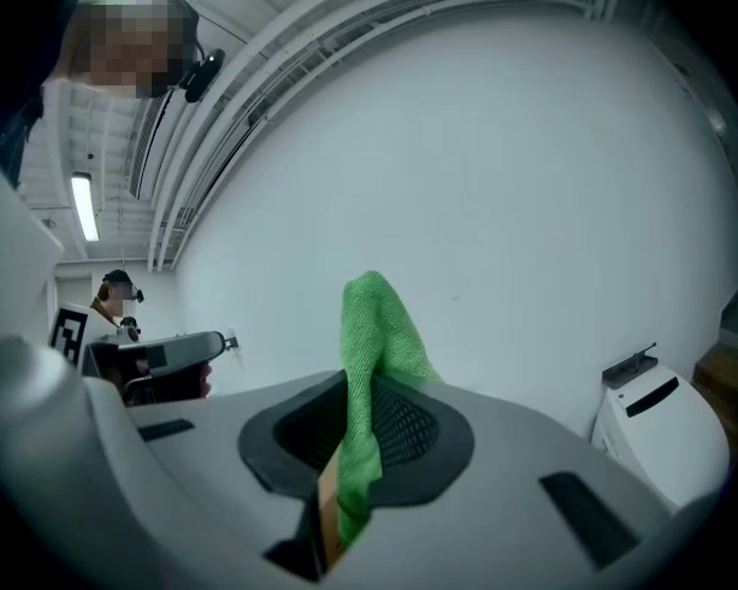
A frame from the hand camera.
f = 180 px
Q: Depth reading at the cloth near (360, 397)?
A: about 9.8 cm
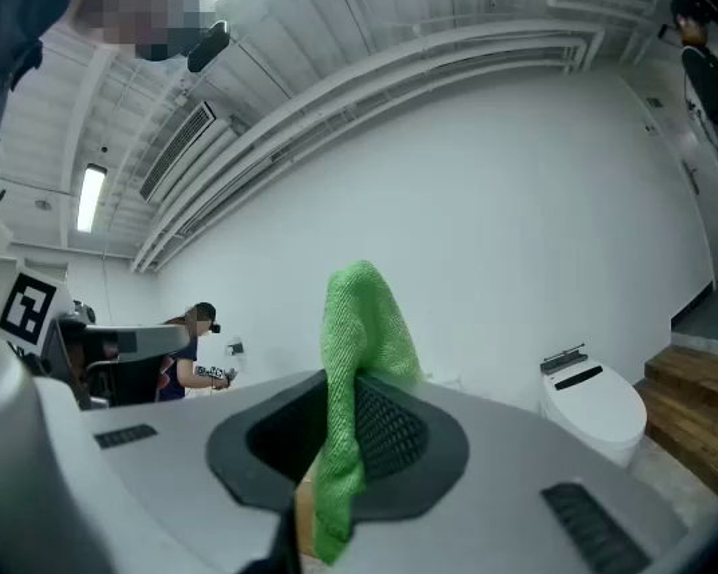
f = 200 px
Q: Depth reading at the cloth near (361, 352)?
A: about 10.5 cm
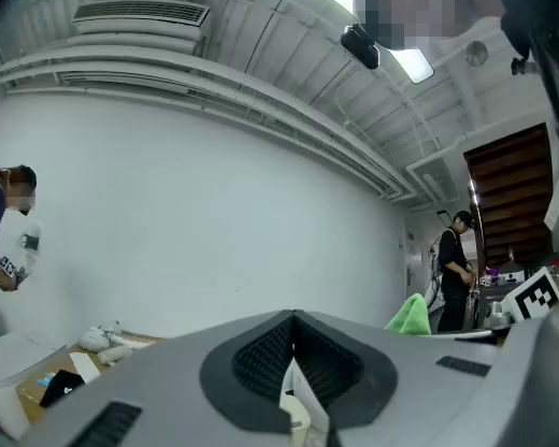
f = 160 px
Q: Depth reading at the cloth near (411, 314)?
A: about 16.1 cm
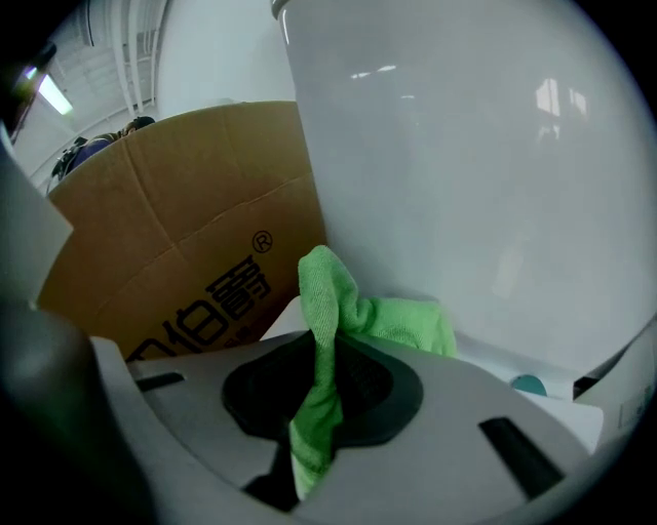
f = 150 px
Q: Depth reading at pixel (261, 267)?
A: about 22.9 cm
